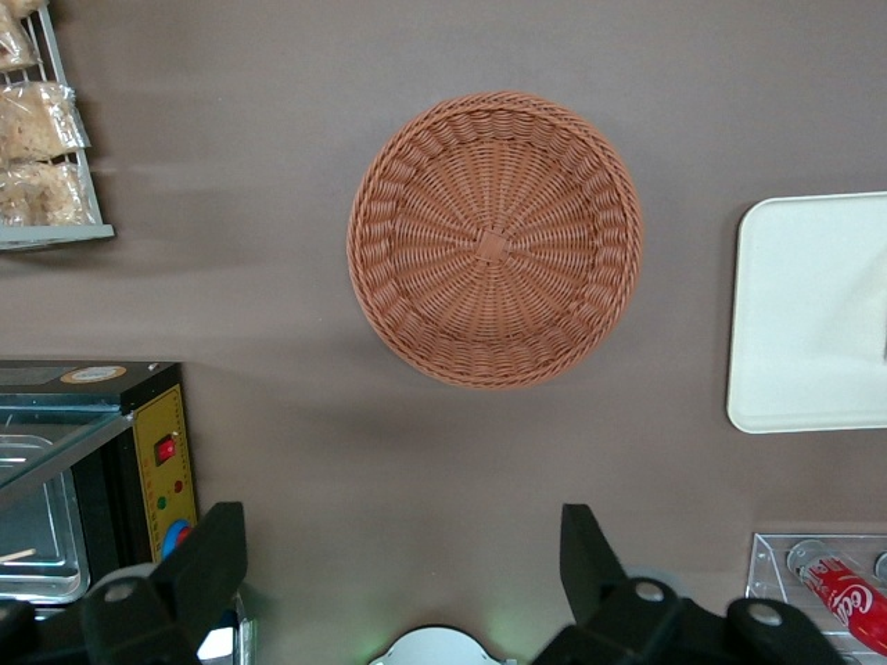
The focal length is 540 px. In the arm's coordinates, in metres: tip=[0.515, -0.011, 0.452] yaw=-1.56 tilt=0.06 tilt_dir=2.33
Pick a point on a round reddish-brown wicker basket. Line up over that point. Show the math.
Round reddish-brown wicker basket: pixel (495, 237)
Going straight down, the gripper lands at: (452, 304)
Gap right in the picture ≈ 0.047 m
Gap up in the picture ≈ 0.072 m
Picture right, in the arm's axes = (cos(yaw), sin(yaw)) = (cos(-1.56), sin(-1.56)) = (0.011, -1.000)
Picture up, in the arm's axes = (-sin(yaw), cos(yaw)) = (1.000, 0.011)
Move = gap right * picture right + gap up * picture up = 0.047 * (0.011, -1.000) + 0.072 * (1.000, 0.011) = (0.073, -0.046) m
Goal = tip + move = (0.515, -0.011) + (0.073, -0.046) = (0.588, -0.057) m
Distance to move = sqrt(0.073^2 + (-0.046)^2) = 0.086 m
Lined up already (within 0.02 m)? 0.086 >= 0.02, so no
